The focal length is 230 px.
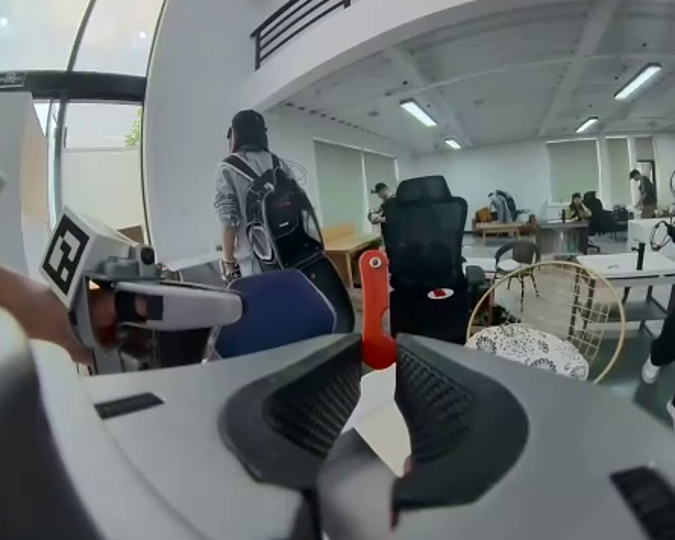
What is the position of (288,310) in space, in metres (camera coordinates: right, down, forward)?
(-0.189, 0.158, 0.918)

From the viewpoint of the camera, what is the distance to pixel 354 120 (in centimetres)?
379.7

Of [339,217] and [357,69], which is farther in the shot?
[339,217]

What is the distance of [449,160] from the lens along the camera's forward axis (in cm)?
526.5

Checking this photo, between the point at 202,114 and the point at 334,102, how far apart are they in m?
1.945

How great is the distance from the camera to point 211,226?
255.2 cm

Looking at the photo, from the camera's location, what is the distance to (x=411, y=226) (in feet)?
4.475

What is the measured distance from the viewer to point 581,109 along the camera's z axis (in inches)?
85.59

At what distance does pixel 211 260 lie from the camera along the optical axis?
2134 millimetres

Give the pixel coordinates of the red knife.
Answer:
[375, 304]

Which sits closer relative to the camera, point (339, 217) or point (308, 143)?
point (308, 143)

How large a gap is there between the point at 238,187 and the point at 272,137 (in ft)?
8.255

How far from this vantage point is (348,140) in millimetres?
4193

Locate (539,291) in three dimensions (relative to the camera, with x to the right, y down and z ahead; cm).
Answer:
(243.1, 38.7, 219.3)

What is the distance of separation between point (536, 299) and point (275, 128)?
13.918 feet

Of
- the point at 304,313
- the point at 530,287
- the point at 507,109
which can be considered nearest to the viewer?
the point at 304,313

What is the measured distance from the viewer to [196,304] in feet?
0.584

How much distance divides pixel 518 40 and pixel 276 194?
9.398 ft
